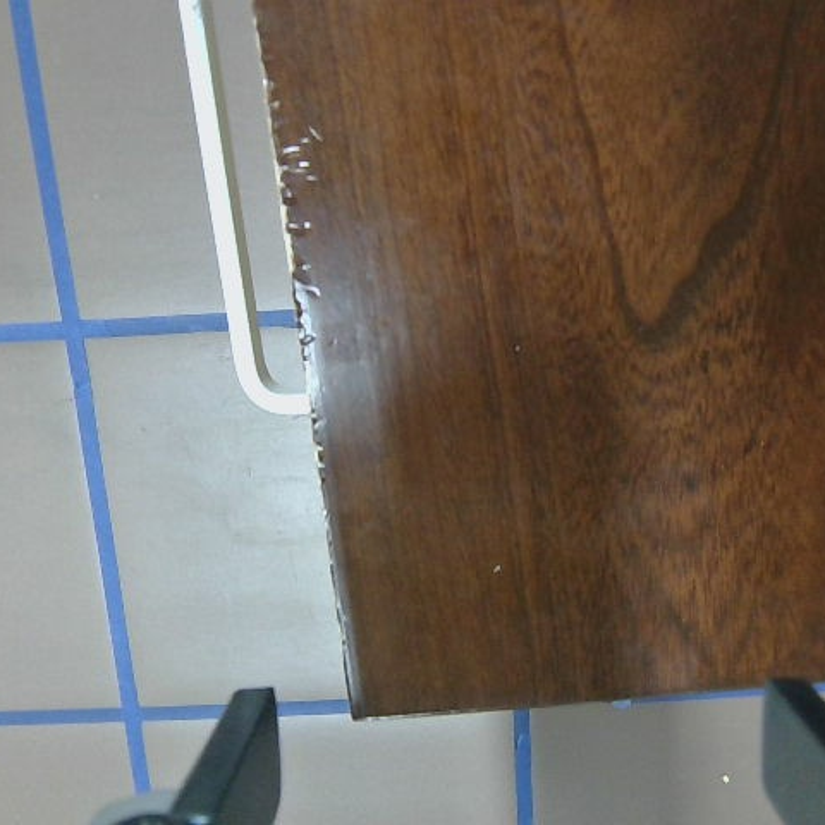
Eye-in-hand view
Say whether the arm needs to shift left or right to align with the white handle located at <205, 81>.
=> left
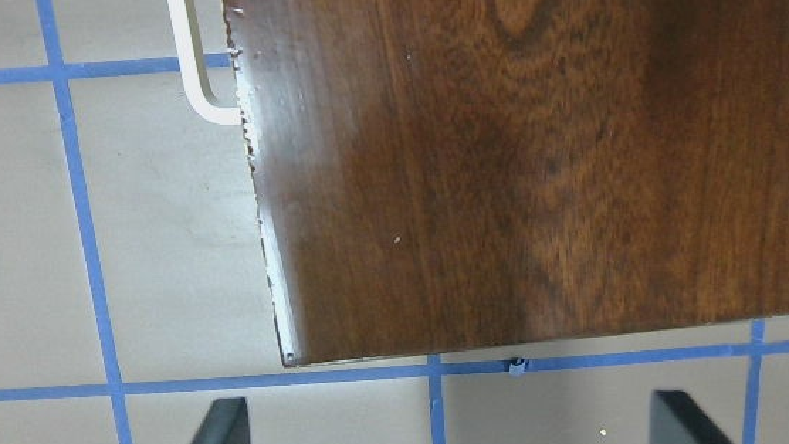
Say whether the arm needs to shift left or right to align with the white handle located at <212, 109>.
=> left
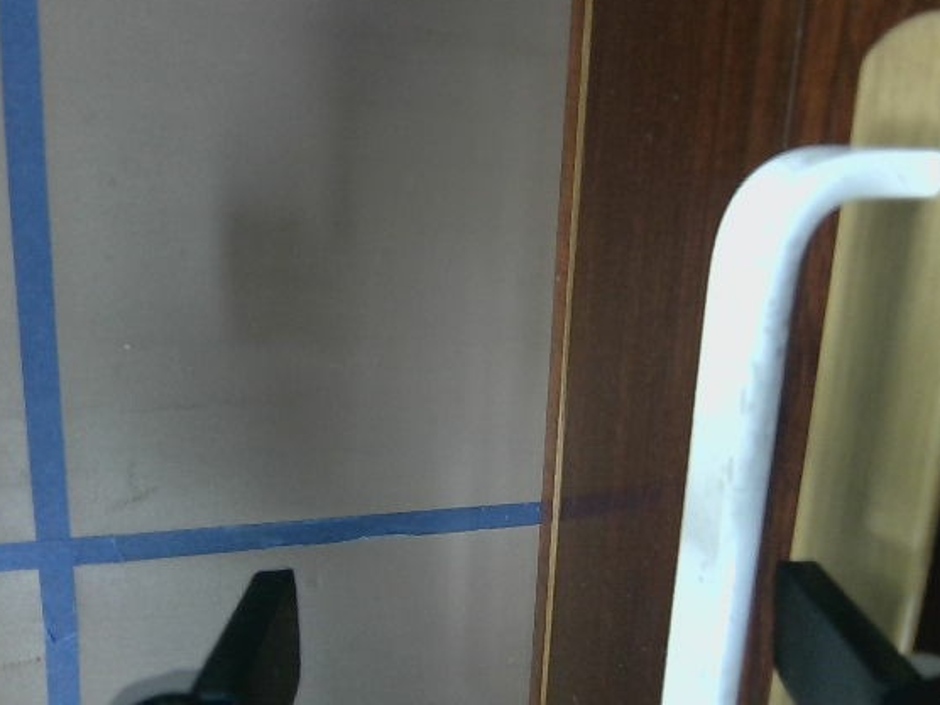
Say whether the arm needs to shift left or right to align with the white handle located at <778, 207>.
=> right
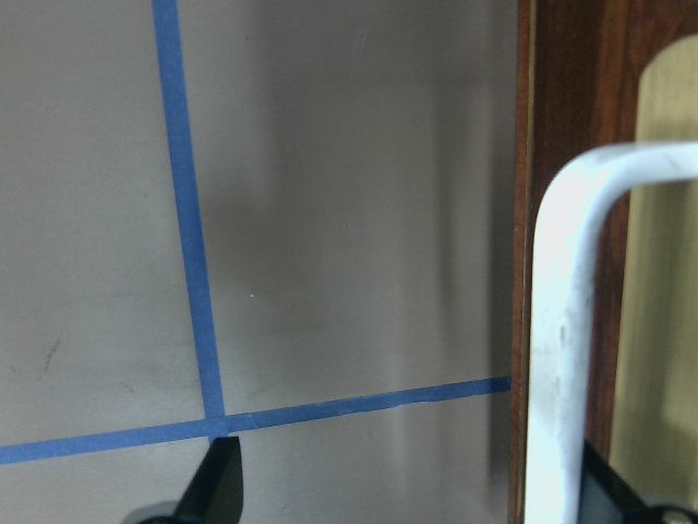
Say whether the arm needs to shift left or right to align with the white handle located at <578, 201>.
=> right
